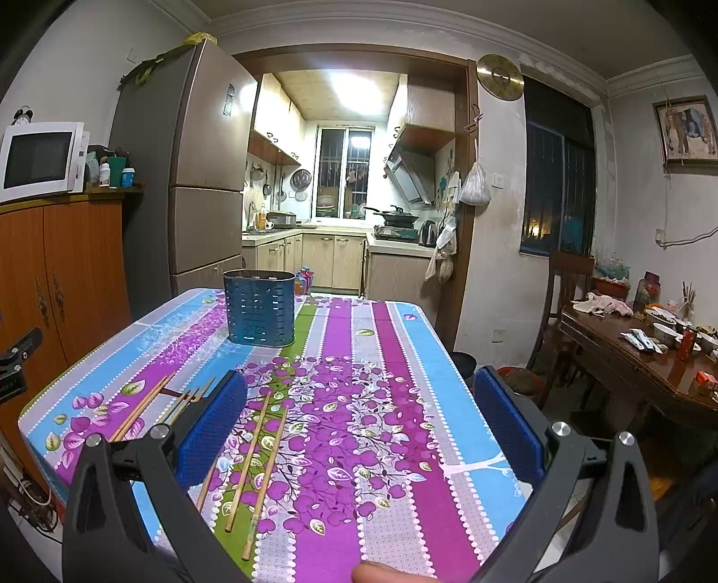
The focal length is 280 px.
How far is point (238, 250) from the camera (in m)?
1.411
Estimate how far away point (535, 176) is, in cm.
145.0
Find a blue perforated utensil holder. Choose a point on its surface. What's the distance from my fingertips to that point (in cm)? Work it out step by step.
Where the fingertips would meet: pixel (363, 372), depth ≈ 12.9 cm
Blue perforated utensil holder: pixel (260, 298), depth ≈ 50.6 cm
Forward = object depth - fingertip depth = 50.6 - 12.9 = 37.7 cm
Right of the fingertips ≈ -19.4 cm
Down from the fingertips ≈ -3.2 cm
Distance = √(forward² + right² + down²) = √(37.7² + (-19.4)² + (-3.2)²) = 42.5 cm
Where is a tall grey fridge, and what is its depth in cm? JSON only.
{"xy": [183, 126], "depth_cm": 74.9}
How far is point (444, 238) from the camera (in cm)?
162.6
